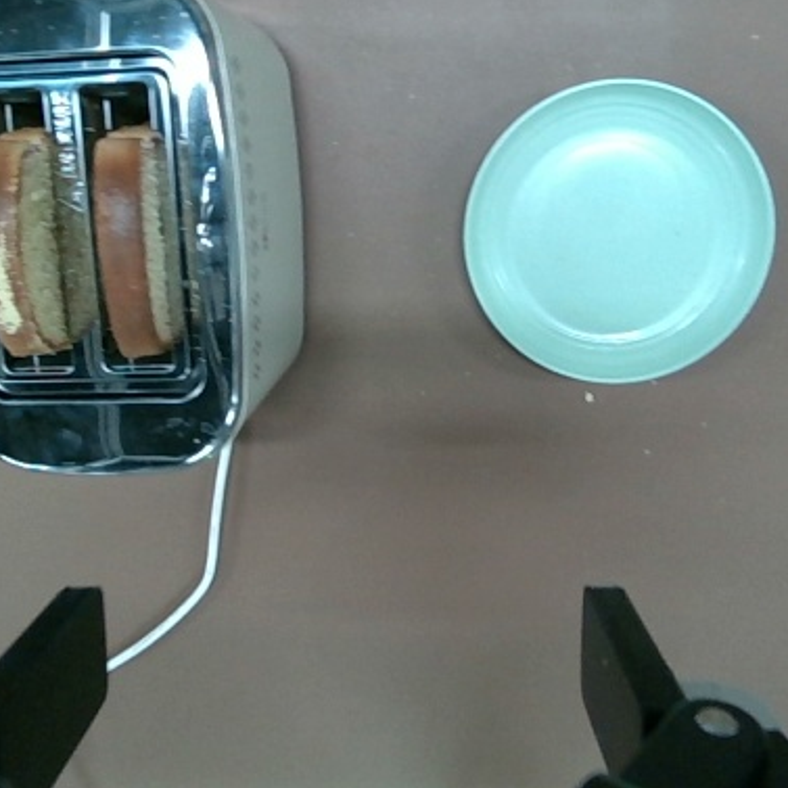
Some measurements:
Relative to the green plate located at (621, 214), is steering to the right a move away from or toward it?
toward

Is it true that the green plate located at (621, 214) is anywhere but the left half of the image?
yes

